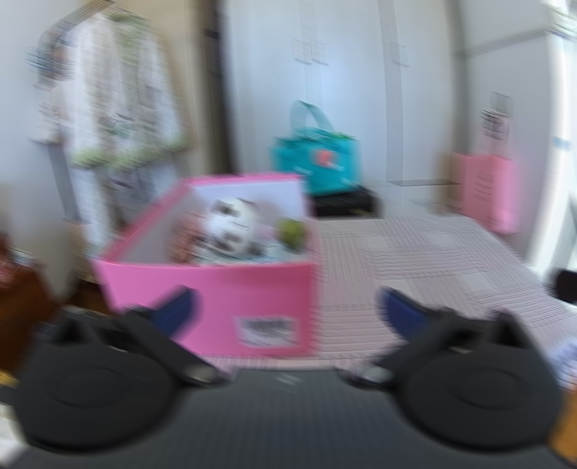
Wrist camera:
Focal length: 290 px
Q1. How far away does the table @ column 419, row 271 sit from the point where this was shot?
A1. about 39 centimeters

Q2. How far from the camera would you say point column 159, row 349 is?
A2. about 7 centimeters

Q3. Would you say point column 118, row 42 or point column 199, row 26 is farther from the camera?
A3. point column 199, row 26

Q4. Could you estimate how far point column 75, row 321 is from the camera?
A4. about 7 centimeters

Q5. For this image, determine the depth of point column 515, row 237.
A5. about 79 centimeters

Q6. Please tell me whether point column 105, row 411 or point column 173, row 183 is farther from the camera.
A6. point column 173, row 183

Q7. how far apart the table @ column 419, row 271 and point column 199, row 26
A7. about 141 centimeters

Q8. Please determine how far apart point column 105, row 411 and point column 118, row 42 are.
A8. about 121 centimeters

